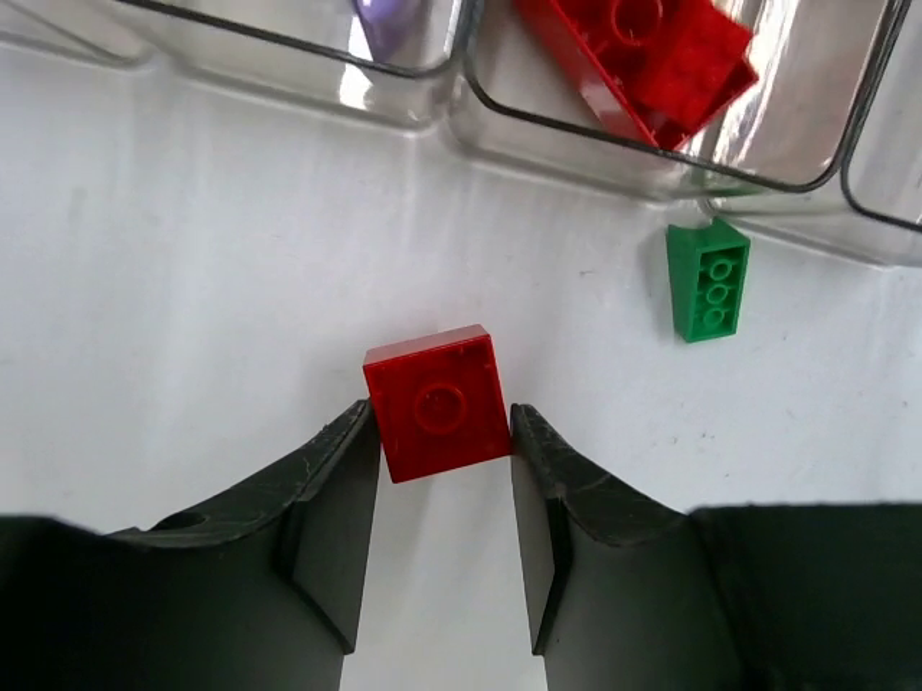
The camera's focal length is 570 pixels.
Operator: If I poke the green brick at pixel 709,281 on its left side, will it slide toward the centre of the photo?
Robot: no
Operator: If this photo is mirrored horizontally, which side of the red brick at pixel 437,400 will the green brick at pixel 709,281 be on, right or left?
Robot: left
